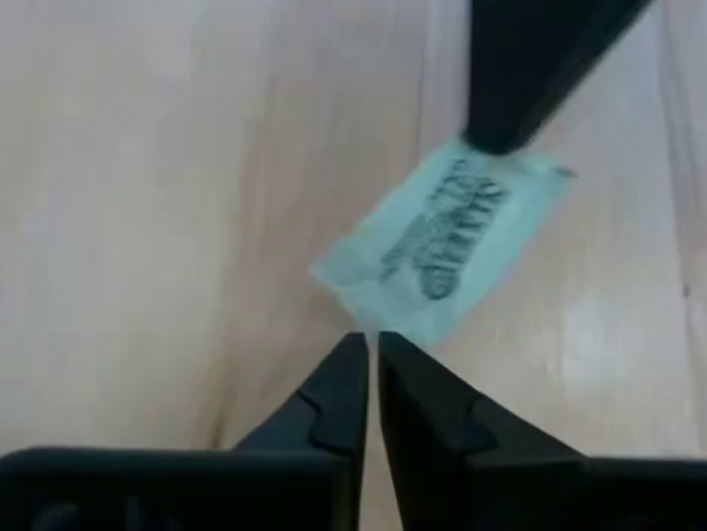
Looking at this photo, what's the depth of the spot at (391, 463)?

9.0 centimetres

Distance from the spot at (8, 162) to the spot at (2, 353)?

4.1 centimetres

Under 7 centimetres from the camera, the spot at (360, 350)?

no

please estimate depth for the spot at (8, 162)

9.7 centimetres

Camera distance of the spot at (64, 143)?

10.2 centimetres

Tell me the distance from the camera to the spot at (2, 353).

8.7 centimetres

